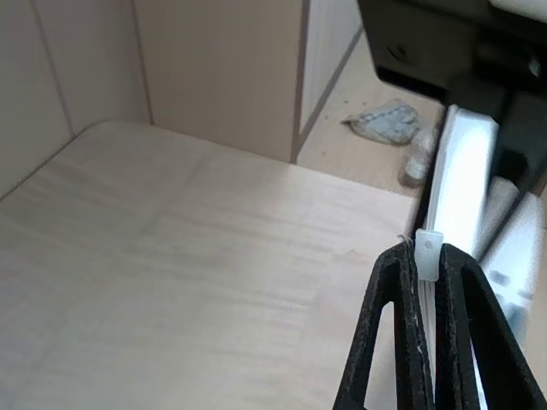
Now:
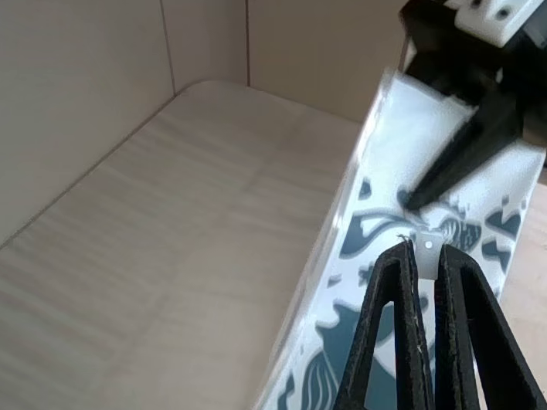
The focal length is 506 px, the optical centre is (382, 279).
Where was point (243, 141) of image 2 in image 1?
[143, 181]
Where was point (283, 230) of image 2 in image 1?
[182, 269]
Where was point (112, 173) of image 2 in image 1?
[0, 221]
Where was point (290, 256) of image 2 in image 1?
[188, 296]
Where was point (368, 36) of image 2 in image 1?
[262, 73]
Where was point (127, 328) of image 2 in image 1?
[9, 383]
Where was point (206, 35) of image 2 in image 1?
[101, 77]
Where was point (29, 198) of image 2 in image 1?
out of view
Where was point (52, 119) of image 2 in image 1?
out of view
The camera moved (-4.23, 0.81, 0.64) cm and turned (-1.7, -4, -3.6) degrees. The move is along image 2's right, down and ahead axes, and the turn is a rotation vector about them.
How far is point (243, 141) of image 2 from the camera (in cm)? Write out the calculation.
Same point in image 1: (143, 181)
Lens distortion: small
With the camera's turn undone = (143, 181) rotated by (1.7, 4, 3.6) degrees = (190, 155)
Shift in x = 190 - 243 = -53 px
Pixels from centre = 190 - 382 = -192 px
Depth = (focal length × move right - pixels from centre × move ahead) / shift = (506 × (-4.23) - (-192) × 0.64) / (-53) = (-2140.38 - (-122.88)) / (-53) = -2017.5 / (-53) = 38.1 cm
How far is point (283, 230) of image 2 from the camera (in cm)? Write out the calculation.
Same point in image 1: (182, 269)
Lens distortion: small
With the camera's turn undone = (182, 269) rotated by (1.7, 4, 3.6) degrees = (223, 243)
Shift in x = 223 - 283 = -60 px
Pixels from centre = 223 - 382 = -159 px
Depth = (focal length × move right - pixels from centre × move ahead) / shift = (506 × (-4.23) - (-159) × 0.64) / (-60) = (-2140.38 - (-101.76)) / (-60) = -2038.62 / (-60) = 34.0 cm
